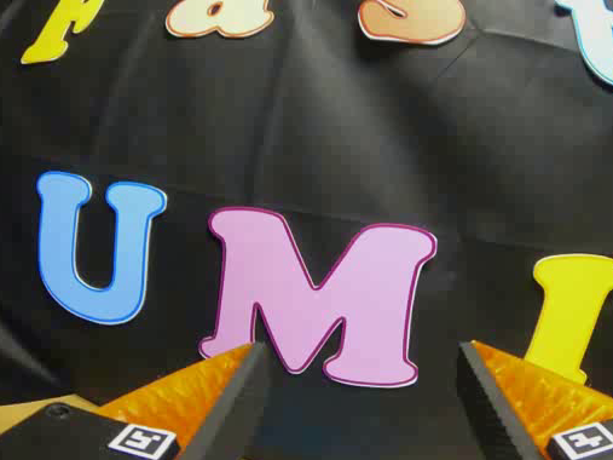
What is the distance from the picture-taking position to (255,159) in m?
0.57

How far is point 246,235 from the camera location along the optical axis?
0.56 meters

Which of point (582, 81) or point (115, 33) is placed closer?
point (582, 81)

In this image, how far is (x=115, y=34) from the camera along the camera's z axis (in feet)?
2.00

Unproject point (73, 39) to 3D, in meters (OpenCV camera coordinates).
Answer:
(-0.501, -0.406, 0.596)

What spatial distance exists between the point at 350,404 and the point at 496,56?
0.69 m

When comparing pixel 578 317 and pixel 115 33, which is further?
pixel 115 33

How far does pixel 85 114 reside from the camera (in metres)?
0.61

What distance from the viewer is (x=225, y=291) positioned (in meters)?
0.57

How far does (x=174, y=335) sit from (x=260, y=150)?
1.218ft

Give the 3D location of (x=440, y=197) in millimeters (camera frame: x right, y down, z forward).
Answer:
(189, -49, 521)

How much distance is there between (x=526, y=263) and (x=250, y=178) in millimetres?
431

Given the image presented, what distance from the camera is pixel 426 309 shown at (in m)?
0.53

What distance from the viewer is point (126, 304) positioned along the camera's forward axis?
607 mm

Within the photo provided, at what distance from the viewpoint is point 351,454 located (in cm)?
58.3

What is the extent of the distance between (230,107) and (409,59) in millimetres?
301

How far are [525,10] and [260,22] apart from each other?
0.51 metres

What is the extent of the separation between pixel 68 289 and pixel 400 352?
1.932ft

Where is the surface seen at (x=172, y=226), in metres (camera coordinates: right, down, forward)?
(-0.213, 0.000, 0.589)

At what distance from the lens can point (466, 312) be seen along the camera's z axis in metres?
0.52
